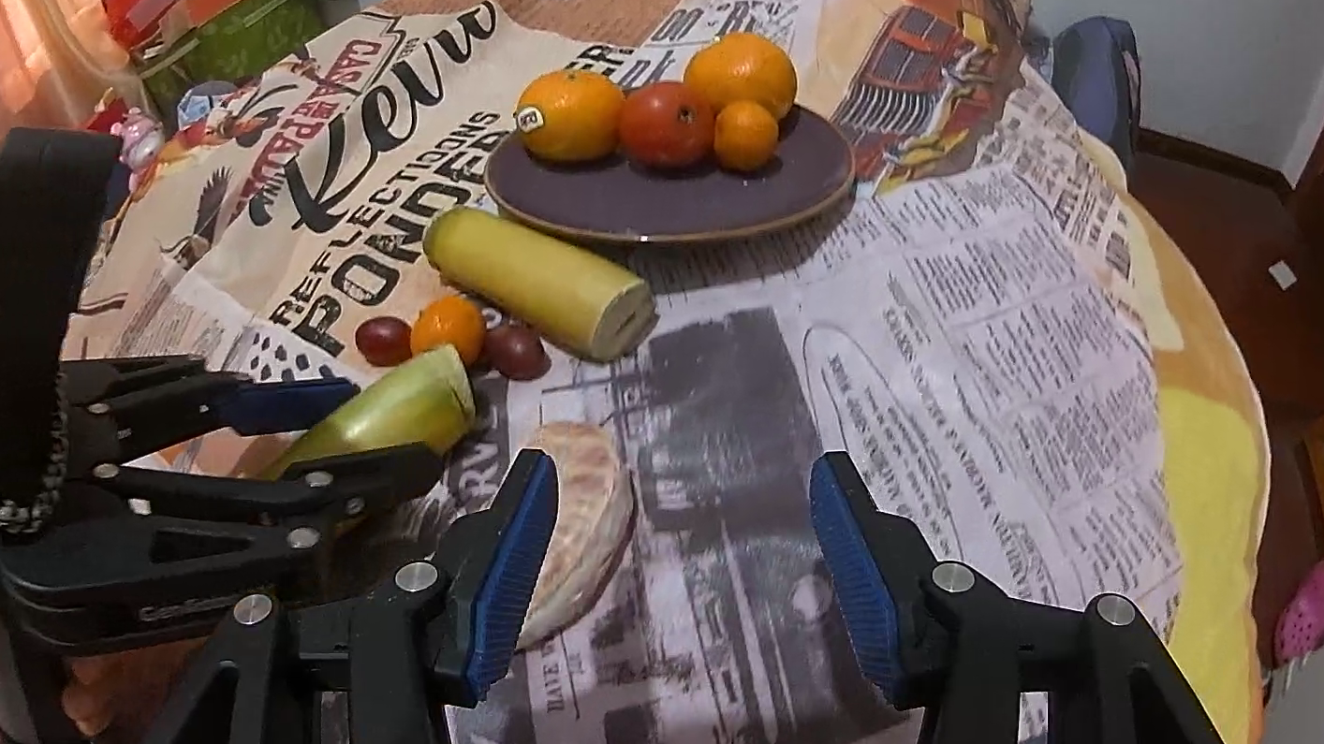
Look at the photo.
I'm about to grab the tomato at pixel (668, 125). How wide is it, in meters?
0.050

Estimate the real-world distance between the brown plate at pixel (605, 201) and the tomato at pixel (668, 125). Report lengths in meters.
0.051

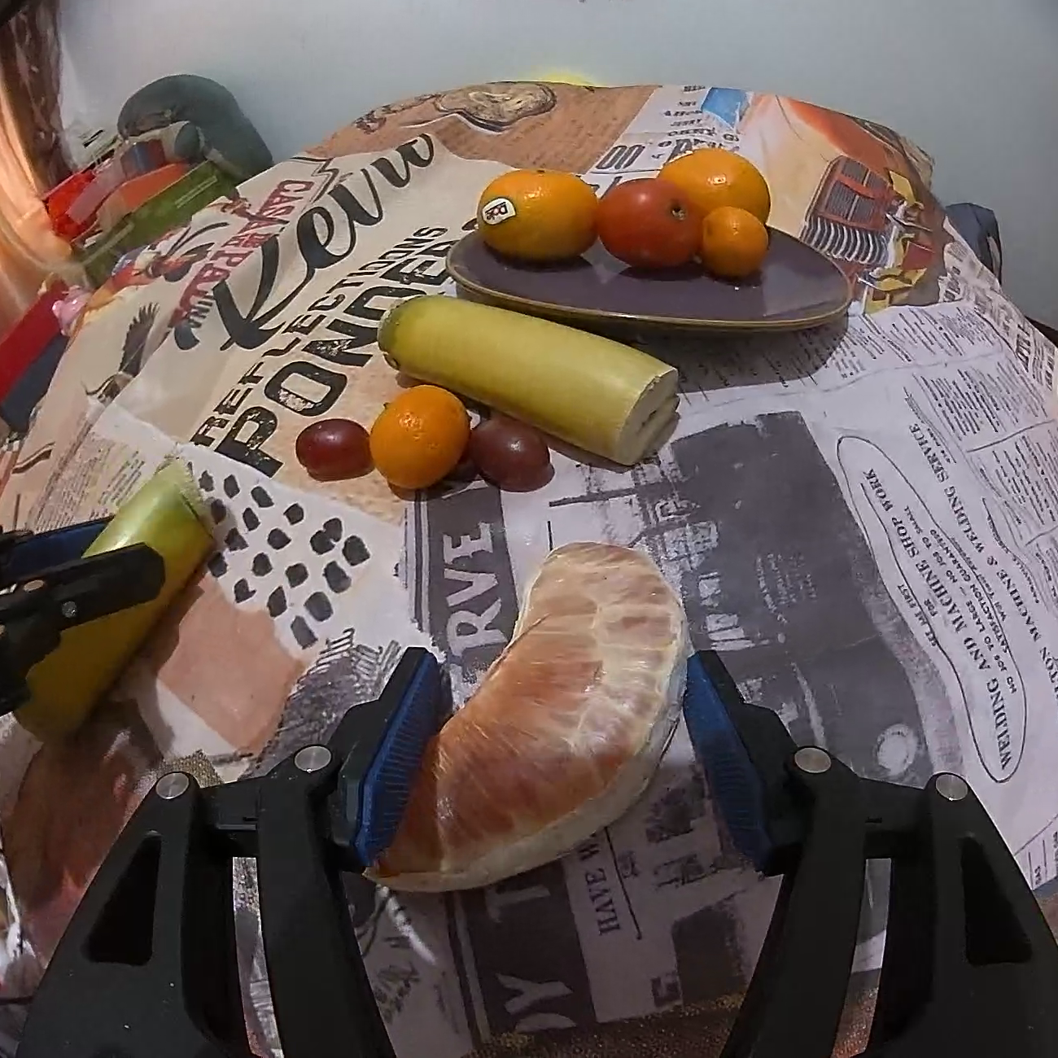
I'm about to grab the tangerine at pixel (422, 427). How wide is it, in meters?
0.034

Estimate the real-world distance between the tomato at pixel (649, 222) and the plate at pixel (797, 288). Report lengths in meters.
0.077

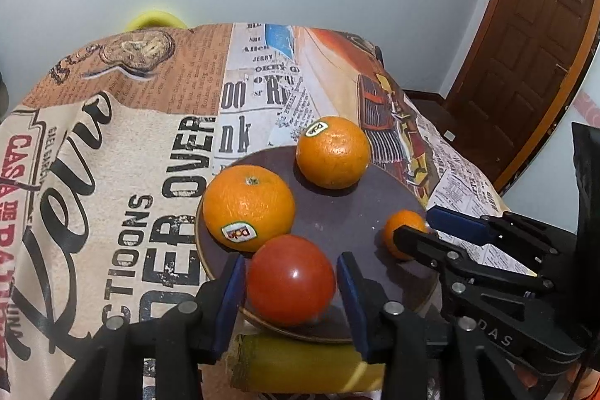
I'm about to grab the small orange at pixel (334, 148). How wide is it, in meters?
0.064

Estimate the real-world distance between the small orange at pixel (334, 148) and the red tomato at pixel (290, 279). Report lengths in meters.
0.133

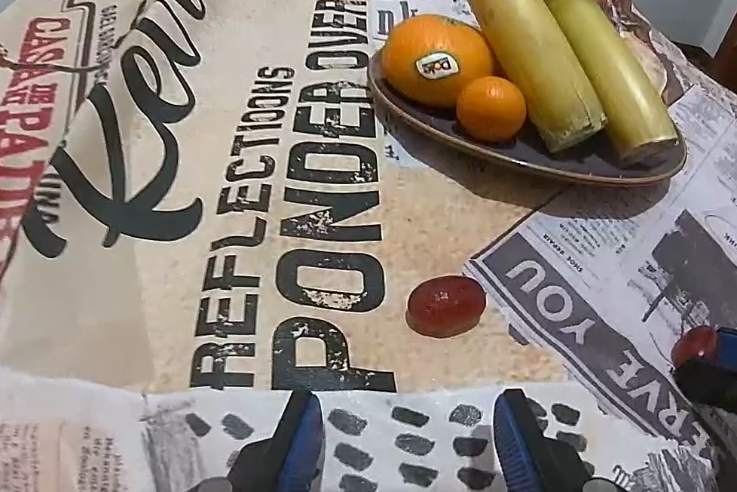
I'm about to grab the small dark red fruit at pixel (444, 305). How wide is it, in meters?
0.028

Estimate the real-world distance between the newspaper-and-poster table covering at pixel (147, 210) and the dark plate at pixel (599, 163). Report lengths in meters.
0.228

